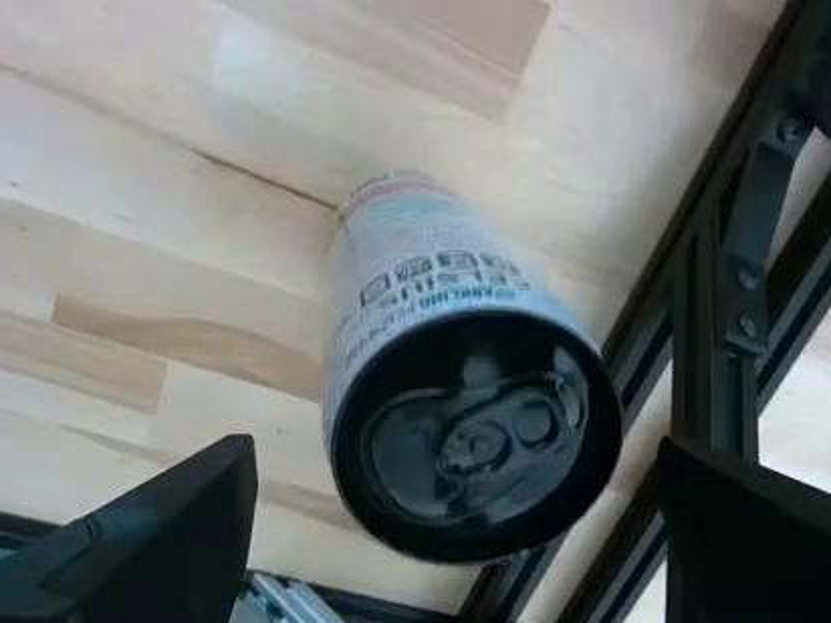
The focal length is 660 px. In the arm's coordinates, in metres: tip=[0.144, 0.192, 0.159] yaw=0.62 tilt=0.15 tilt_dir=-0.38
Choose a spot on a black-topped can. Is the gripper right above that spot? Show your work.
Black-topped can: pixel (470, 412)
Going straight down, the gripper lands at: (463, 429)
Offset right in the picture: about 0.002 m
Offset up in the picture: about 0.004 m
Picture right, in the arm's axes = (cos(yaw), sin(yaw)) = (cos(0.62), sin(0.62)) = (0.814, 0.581)
Picture up, in the arm's axes = (-sin(yaw), cos(yaw)) = (-0.581, 0.814)
Move = offset right * picture right + offset up * picture up = 0.002 * (0.814, 0.581) + 0.004 * (-0.581, 0.814) = (-0.001, 0.004) m
New position = tip + move = (0.144, 0.192) + (-0.001, 0.004) = (0.143, 0.196) m
Distance to move = sqrt((-0.001)^2 + 0.004^2) = 0.004 m
Lined up (within 0.02 m)? 0.004 < 0.02, so yes
